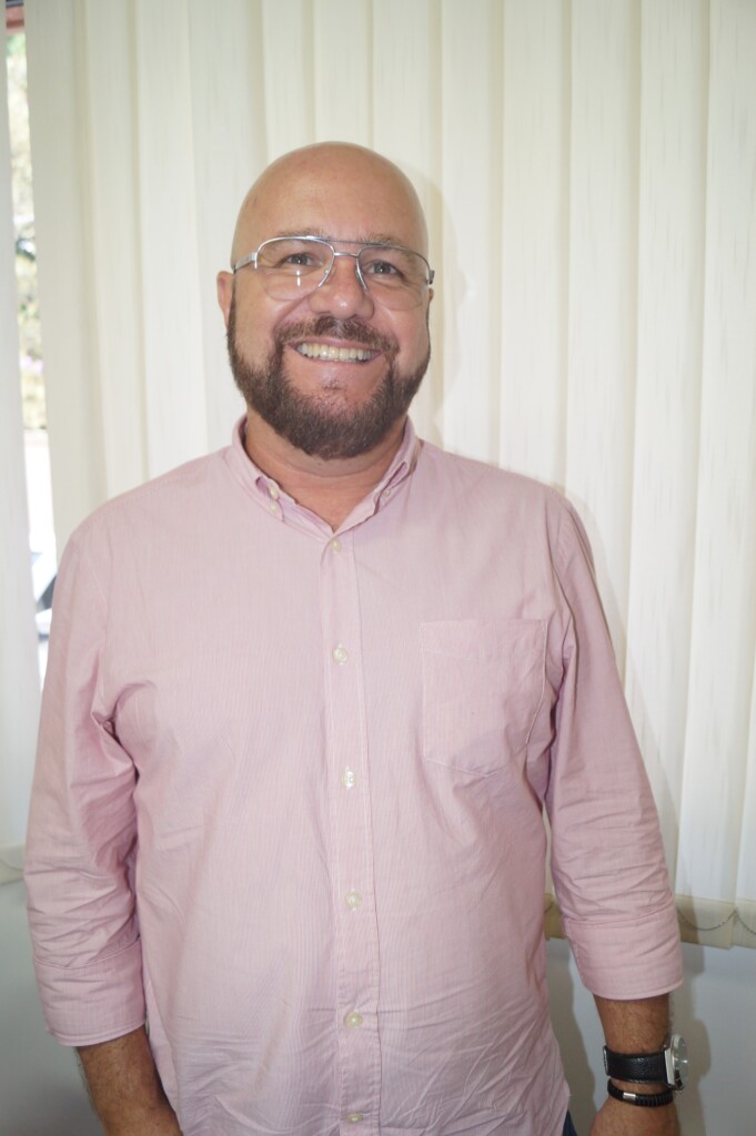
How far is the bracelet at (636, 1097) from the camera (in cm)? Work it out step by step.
Edges: (607, 1090), (673, 1101)
Real size ≈ 5.9 cm
Size in pixels = √((673 - 607)² + (1101 - 1090)²) = 67 px
Focal length ≈ 850 px
Depth = focal length × real size / size in pixels = 850 × 5.9 / 67 = 74.9 cm
